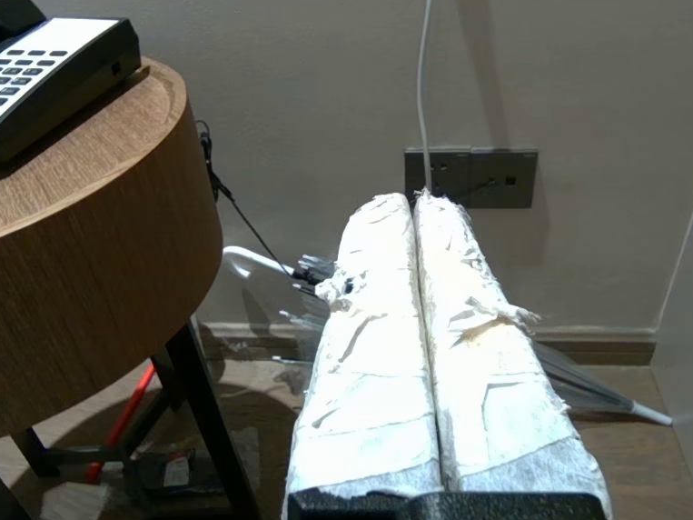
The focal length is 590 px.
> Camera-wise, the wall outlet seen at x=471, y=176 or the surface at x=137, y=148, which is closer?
surface at x=137, y=148
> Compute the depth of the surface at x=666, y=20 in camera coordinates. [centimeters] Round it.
62
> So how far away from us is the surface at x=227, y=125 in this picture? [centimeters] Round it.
77
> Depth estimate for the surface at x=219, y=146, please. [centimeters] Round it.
79
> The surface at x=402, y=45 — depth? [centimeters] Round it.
67
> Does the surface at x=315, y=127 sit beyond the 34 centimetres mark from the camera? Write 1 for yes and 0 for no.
1
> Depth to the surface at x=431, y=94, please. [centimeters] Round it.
71
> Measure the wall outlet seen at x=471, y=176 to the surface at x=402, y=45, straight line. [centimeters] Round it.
20
